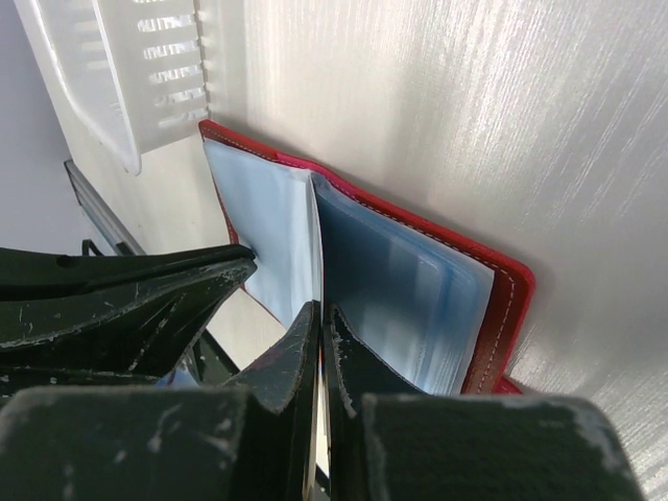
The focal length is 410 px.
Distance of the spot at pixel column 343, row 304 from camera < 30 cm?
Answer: Yes.
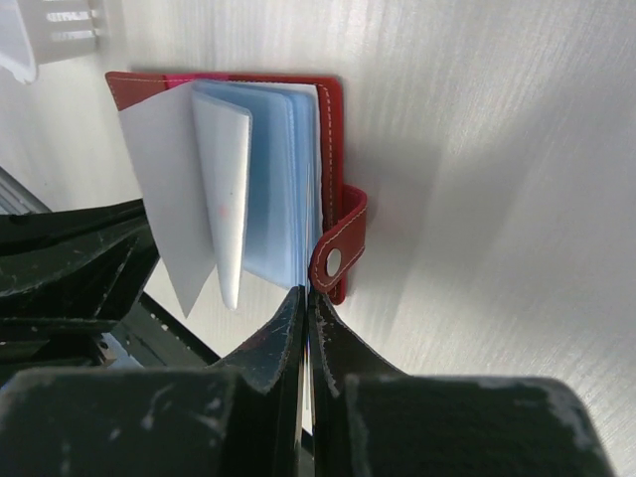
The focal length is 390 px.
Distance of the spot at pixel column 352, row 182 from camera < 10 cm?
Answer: No.
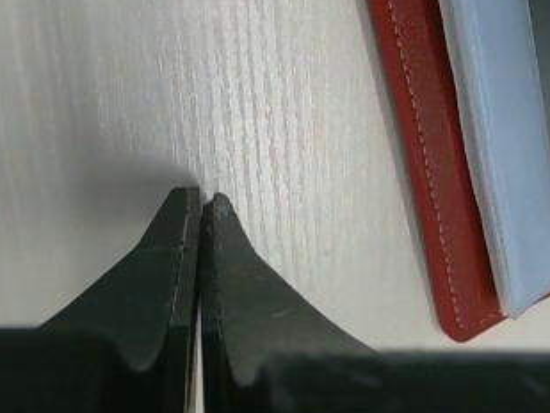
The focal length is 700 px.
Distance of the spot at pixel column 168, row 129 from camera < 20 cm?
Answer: Yes.
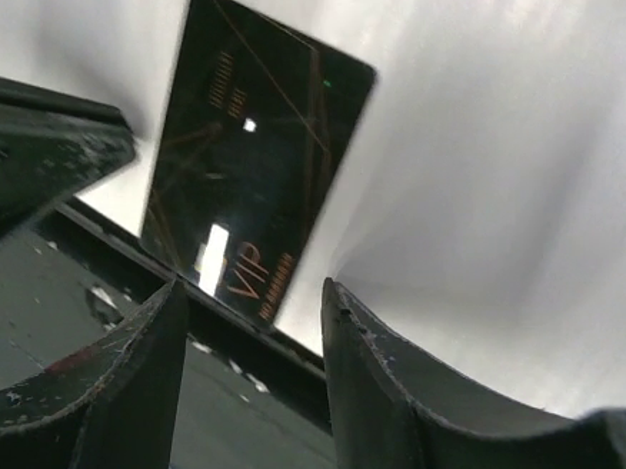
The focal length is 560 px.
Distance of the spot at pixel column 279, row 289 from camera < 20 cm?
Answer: Yes.
